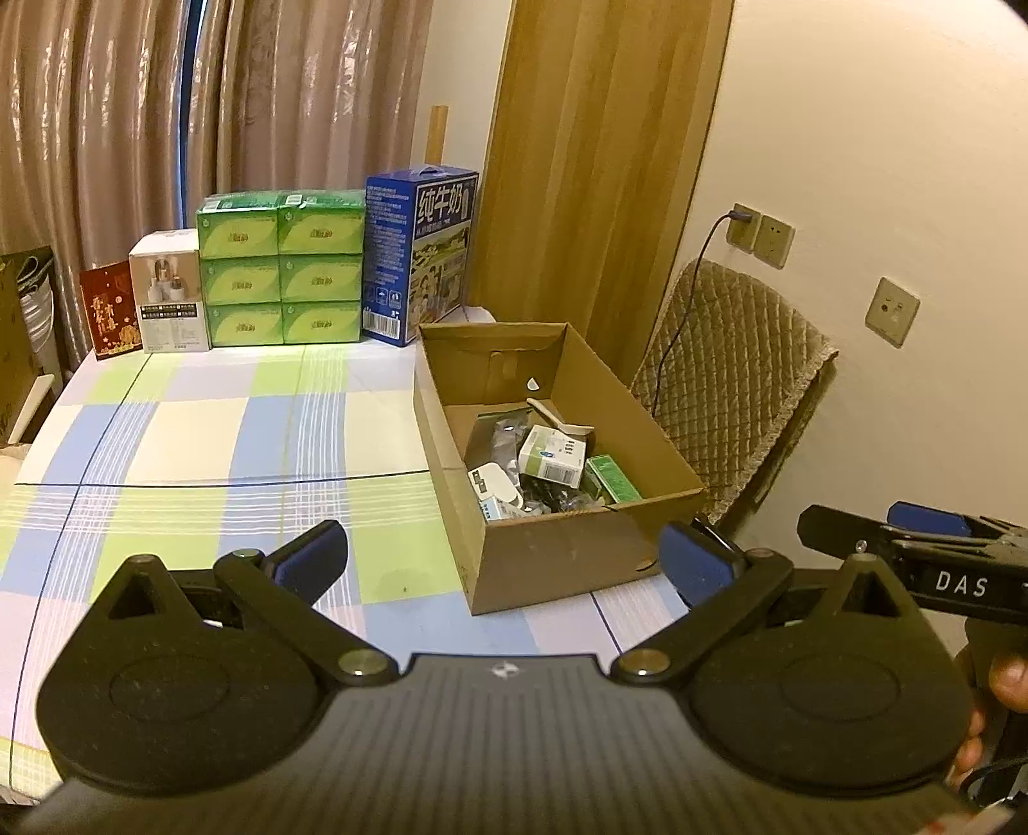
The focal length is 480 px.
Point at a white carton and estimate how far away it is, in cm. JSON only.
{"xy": [553, 457], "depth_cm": 52.6}
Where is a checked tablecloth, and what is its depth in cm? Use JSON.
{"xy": [193, 437], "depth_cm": 53.1}
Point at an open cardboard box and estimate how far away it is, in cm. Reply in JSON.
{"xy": [553, 553], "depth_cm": 38.5}
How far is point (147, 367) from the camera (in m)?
0.624
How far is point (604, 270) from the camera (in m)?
1.028
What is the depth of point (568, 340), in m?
0.655
